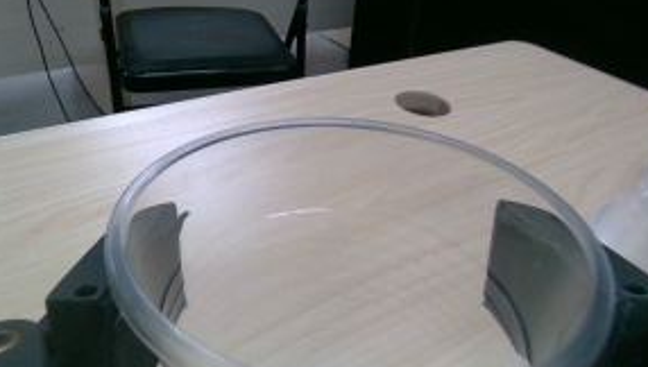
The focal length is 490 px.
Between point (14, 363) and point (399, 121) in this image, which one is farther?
point (399, 121)

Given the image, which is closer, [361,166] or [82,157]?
[361,166]

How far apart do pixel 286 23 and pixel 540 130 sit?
1224 millimetres

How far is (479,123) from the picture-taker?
0.428m

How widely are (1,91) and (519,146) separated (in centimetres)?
125.0

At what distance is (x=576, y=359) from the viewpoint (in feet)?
0.224

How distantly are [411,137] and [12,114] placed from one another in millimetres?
1334

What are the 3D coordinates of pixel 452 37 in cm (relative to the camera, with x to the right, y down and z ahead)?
(35.0, -40.1, 140.1)

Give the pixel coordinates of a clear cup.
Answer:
[352,306]

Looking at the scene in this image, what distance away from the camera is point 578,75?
1.807ft

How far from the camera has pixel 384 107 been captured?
16.96 inches

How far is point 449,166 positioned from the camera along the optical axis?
134 mm

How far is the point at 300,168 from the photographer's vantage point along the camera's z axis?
0.470 ft

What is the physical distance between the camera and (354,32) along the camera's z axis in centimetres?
147.3

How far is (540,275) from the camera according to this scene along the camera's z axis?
9.8 centimetres

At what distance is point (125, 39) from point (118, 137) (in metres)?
0.829

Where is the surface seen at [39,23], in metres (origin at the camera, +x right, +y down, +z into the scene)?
(-0.684, -0.385, 1.147)

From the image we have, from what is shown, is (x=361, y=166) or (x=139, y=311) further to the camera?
(x=361, y=166)
